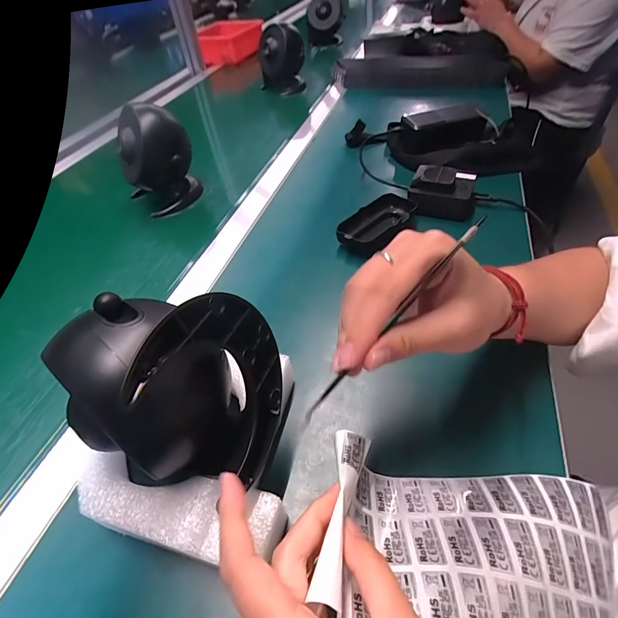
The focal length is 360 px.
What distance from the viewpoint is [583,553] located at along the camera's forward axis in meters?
0.224

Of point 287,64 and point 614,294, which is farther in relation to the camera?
point 287,64

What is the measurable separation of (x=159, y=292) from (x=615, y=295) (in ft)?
1.421

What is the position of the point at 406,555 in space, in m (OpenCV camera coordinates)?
(0.055, 0.140, 0.207)

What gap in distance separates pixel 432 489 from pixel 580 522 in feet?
0.301

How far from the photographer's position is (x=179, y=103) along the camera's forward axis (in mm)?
1140

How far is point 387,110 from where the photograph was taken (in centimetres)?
76.2

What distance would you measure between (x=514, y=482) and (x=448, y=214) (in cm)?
33.3

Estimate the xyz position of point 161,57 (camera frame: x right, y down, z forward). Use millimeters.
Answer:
(-513, -877, 1270)

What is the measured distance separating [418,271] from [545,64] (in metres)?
1.151

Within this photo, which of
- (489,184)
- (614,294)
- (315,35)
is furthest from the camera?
(315,35)

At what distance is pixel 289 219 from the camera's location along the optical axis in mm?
516

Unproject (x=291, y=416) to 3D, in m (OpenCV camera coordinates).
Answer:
(-0.014, 0.091, 0.307)

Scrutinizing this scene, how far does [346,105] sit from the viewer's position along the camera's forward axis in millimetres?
819

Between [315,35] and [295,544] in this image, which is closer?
[295,544]

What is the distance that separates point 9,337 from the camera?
15.61 inches

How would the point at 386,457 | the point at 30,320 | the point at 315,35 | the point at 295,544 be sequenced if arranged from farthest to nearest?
the point at 315,35, the point at 30,320, the point at 386,457, the point at 295,544

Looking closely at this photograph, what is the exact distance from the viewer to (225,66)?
1044 millimetres

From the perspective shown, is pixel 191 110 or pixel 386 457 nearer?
pixel 386 457

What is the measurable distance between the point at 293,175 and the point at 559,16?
984 millimetres

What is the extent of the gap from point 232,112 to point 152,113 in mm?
695

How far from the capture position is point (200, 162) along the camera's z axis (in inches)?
49.46

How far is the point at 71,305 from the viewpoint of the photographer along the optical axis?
425 mm
